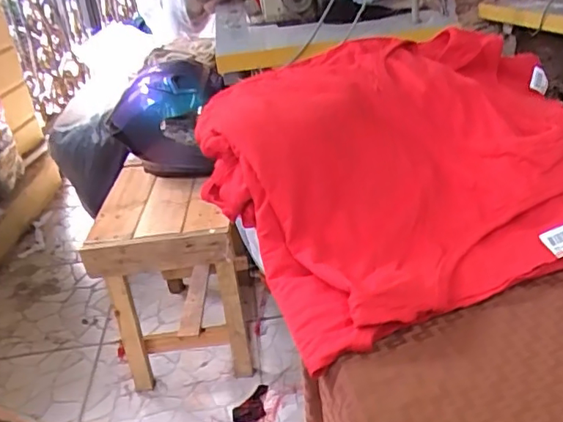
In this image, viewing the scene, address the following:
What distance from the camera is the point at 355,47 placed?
76.3 centimetres

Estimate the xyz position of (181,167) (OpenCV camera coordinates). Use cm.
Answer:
(-23.4, -10.2, 130.5)

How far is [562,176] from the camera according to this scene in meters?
0.611

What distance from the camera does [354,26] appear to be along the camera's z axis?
1.177 metres

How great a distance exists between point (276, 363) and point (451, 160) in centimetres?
92.3

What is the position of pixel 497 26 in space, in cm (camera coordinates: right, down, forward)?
(57.0, -48.9, 142.5)

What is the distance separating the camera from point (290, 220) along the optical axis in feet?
1.911

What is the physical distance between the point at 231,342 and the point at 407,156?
0.848 metres

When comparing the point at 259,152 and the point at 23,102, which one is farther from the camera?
the point at 23,102

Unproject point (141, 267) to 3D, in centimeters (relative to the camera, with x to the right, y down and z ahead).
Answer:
(-28.6, 11.5, 113.9)

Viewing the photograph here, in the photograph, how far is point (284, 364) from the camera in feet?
4.549

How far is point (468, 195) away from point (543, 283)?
12.8 cm

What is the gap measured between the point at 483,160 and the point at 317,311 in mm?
282

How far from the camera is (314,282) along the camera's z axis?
0.544 metres

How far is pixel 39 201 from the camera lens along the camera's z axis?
7.174 feet

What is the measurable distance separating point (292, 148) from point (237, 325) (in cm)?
79.4

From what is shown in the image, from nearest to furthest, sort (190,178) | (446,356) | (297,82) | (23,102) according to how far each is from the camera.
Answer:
(446,356)
(297,82)
(190,178)
(23,102)

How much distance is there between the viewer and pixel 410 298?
1.604ft

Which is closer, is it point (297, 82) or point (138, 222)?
point (297, 82)

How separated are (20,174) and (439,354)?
2056mm

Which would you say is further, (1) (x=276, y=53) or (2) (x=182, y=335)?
(2) (x=182, y=335)

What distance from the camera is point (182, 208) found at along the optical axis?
3.998 feet

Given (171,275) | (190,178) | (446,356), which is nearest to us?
(446,356)
